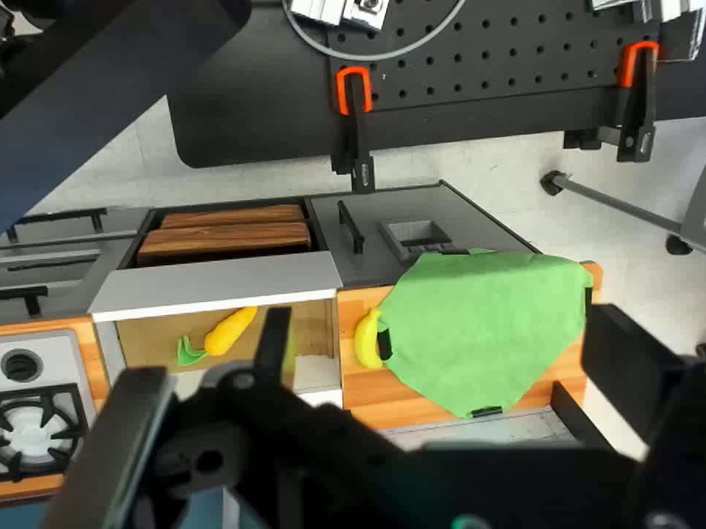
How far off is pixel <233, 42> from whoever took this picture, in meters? 0.463 m.
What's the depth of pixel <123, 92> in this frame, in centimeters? 19.3 cm.
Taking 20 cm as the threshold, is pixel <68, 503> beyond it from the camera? Nope.
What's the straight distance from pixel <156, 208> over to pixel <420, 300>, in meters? 0.740 m.
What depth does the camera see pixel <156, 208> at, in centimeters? 123.7 cm.
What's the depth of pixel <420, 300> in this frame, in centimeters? 77.4 cm.
